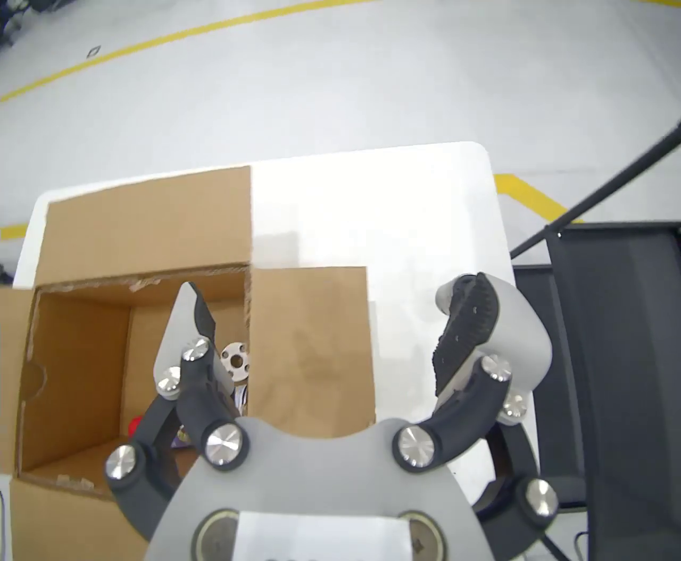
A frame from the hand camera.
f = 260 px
Tell me if the spot at (524,173) is beyond 0.8m from the camera.
[A] Yes
[B] No
-> A
Range to the spot at (184,319)?
[A] 0.10m
[B] 0.14m
[C] 0.07m
[D] 0.05m
-> A
Compare the spot at (96,409) with the spot at (357,122): which one is closer to the camera?
[A] the spot at (357,122)
[B] the spot at (96,409)
-> B
